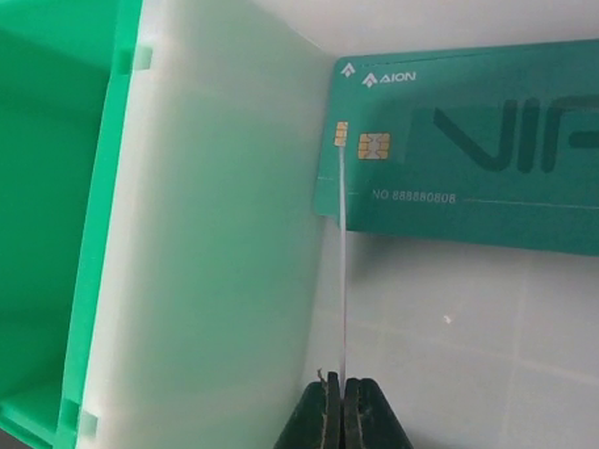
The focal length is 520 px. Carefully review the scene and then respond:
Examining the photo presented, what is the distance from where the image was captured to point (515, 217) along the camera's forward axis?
0.448 ft

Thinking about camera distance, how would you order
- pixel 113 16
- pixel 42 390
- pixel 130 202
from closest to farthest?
pixel 130 202 < pixel 113 16 < pixel 42 390

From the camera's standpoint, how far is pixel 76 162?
0.780 ft

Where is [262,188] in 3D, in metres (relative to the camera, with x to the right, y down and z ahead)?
(-0.011, -0.011, 0.157)

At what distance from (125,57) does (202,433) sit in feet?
0.345

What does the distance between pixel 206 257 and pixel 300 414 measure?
7.3 cm

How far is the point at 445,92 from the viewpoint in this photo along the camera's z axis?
15.1 centimetres

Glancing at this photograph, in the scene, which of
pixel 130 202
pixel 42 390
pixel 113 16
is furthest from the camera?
pixel 42 390

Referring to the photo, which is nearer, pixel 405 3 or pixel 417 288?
pixel 405 3

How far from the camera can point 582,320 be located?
131mm

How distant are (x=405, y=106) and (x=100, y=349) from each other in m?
0.110

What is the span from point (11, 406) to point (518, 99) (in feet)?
0.732

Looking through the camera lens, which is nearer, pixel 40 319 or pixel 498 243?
pixel 498 243

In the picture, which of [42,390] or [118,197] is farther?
[42,390]

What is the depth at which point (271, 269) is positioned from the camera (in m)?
0.164

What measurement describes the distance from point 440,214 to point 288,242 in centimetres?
5.0

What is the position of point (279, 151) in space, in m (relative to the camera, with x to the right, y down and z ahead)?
(-0.006, -0.023, 0.161)

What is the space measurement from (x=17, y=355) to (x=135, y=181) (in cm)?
14.7

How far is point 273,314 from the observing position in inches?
6.58

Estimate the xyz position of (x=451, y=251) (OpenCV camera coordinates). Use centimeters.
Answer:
(4.6, 0.8, 15.4)

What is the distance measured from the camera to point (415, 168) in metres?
0.156

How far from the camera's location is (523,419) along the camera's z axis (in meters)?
0.138

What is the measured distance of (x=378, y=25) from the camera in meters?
0.148
